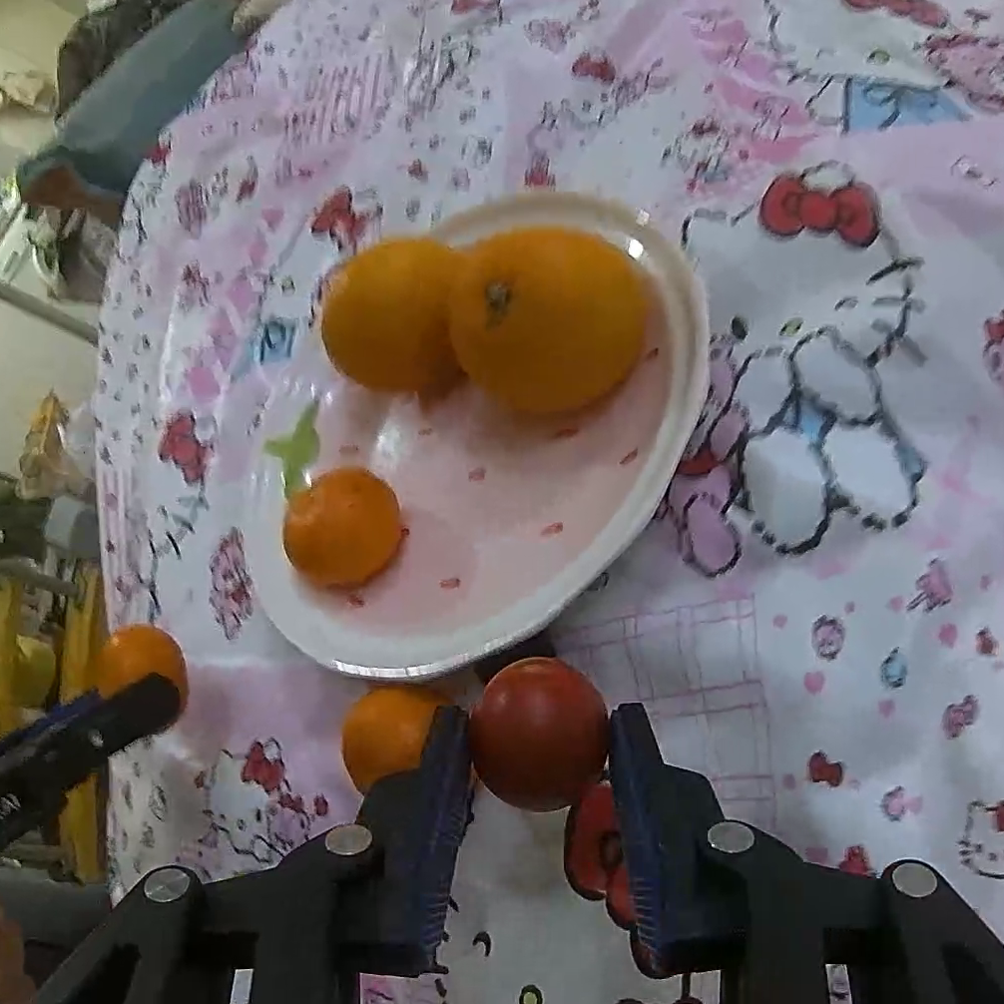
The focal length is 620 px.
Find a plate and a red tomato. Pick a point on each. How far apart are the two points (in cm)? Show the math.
Plate: pixel (516, 510), depth ≈ 20.5 cm
Red tomato: pixel (539, 726), depth ≈ 11.7 cm
Gap in the image plane ≈ 5.1 cm
Depth gap = 20.5 − 11.7 = 8.8 cm
Total distance = √(gap in the image plane² + depth gap²) = √(5.1² + 8.8²) = 10.2 cm
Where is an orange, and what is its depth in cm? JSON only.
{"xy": [550, 306], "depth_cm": 16.4}
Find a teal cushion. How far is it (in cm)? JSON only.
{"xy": [112, 127], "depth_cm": 33.8}
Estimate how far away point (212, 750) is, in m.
0.24
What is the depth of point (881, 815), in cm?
11.6
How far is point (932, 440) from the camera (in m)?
0.14
